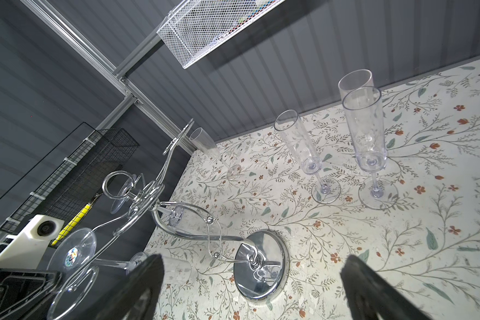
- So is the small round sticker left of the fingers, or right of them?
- left
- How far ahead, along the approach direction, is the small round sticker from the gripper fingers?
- 10.1 centimeters
